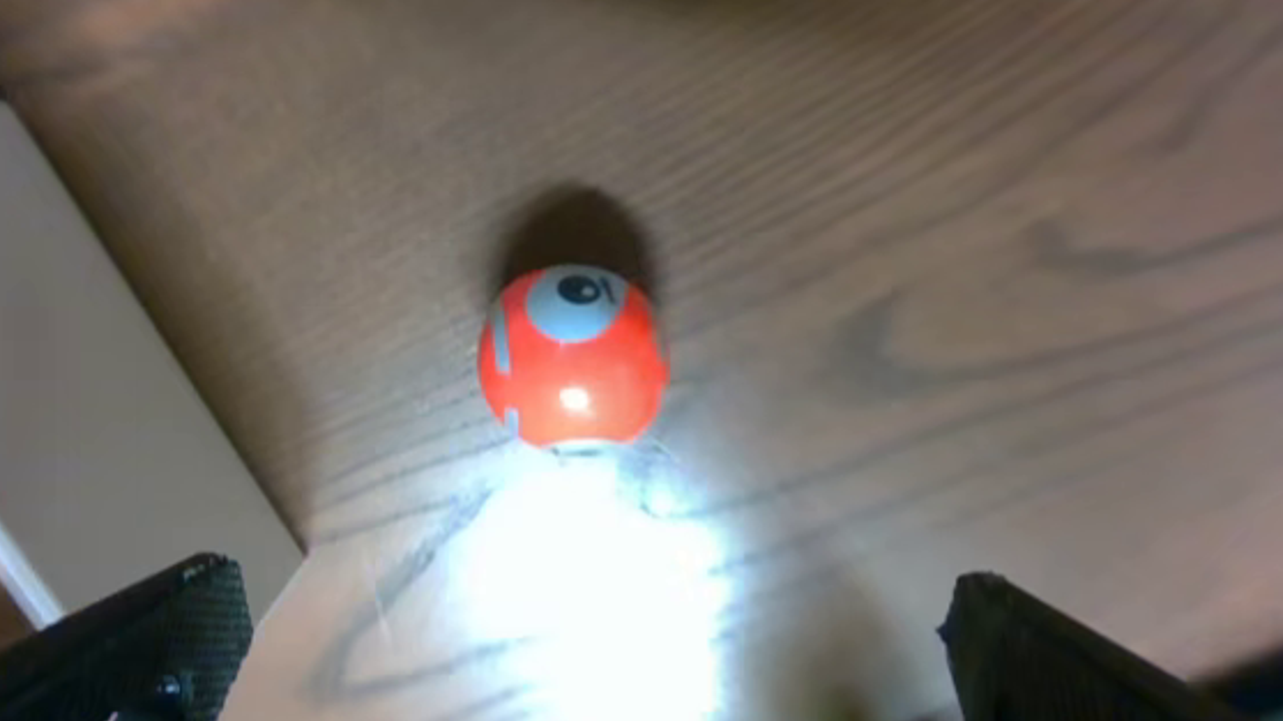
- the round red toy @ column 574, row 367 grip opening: 5.4 cm
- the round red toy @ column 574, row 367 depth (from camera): 20.8 cm
